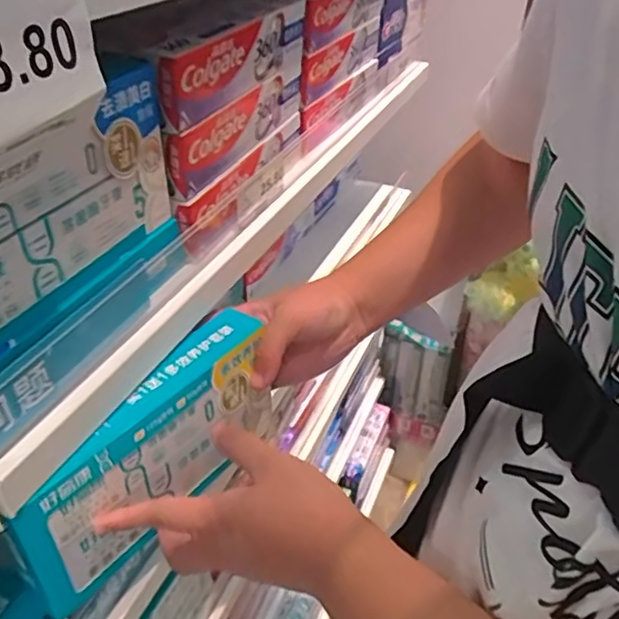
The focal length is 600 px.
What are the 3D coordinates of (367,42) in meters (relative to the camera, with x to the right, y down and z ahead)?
(0.071, -0.329, 0.735)

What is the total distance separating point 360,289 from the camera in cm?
49.7

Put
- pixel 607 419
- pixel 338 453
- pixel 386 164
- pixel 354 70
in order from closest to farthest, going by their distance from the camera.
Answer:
pixel 607 419
pixel 354 70
pixel 386 164
pixel 338 453

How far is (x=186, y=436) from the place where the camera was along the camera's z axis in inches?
17.17

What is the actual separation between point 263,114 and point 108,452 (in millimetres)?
323

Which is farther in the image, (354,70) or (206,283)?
(354,70)

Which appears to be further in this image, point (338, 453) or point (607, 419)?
point (338, 453)

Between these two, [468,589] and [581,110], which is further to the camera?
[468,589]

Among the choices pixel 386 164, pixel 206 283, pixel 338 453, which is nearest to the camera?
pixel 206 283

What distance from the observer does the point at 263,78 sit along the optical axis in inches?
20.27

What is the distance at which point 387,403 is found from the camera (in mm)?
1434

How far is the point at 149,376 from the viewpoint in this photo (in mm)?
417

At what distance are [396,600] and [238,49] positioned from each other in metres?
0.394

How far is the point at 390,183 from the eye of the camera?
107.4 centimetres

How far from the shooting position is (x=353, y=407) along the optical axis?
1245 mm

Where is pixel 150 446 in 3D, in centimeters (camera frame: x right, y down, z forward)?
(-10.8, 9.3, 40.4)

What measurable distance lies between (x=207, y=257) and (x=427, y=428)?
1.116 metres

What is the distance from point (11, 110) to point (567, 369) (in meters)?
0.265

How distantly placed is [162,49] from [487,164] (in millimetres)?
269

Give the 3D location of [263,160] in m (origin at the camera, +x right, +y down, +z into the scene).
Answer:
(-0.042, -0.138, 0.553)

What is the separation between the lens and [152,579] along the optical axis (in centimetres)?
50.9

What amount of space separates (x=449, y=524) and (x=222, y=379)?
0.196 metres

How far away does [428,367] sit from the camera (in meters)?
1.383
